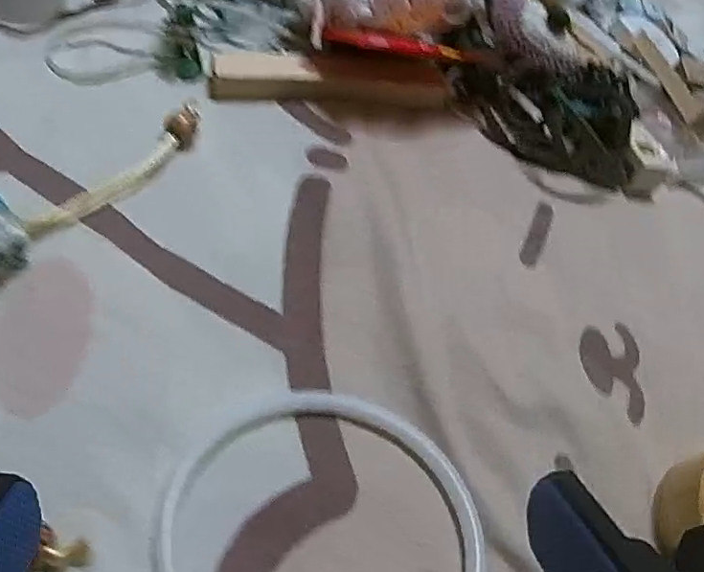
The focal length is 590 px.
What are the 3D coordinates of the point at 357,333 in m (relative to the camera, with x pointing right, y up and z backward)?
(0.002, -0.013, -0.162)

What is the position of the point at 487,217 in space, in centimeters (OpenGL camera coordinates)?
(4.7, 2.4, -20.1)

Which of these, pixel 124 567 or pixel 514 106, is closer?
pixel 124 567

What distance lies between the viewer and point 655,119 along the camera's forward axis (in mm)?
274

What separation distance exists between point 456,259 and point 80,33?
17.9 cm

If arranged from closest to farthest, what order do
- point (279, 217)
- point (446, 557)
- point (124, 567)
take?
point (124, 567)
point (446, 557)
point (279, 217)

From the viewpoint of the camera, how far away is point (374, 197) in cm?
19.2

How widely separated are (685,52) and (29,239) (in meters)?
0.419

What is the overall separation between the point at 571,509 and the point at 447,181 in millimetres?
138

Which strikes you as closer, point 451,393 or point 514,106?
point 451,393

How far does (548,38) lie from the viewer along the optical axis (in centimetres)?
23.2

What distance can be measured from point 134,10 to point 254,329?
17.3 cm

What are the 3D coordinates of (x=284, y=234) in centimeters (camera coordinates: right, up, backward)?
(-2.0, 1.6, -17.6)

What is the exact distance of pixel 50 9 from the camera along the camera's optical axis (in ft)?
0.688

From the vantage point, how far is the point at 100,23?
222 mm

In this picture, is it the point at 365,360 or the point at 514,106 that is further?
the point at 514,106

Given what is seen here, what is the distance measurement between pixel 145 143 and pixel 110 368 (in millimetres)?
85

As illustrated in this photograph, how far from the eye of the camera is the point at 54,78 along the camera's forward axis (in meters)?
0.194

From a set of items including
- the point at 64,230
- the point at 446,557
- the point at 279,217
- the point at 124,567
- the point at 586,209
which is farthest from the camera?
the point at 586,209

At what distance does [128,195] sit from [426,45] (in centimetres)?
12.8

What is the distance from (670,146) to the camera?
10.38 inches

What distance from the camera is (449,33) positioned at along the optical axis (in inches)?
9.60

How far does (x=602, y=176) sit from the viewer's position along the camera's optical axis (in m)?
0.229
